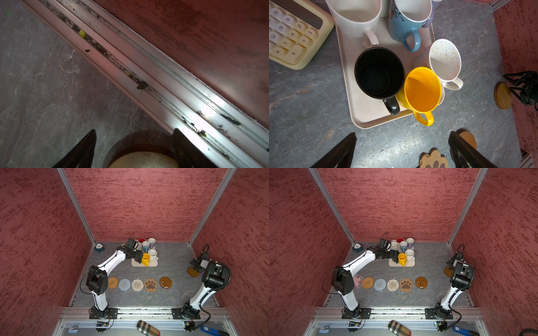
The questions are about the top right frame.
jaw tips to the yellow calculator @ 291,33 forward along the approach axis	14 centimeters
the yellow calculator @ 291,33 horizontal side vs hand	left
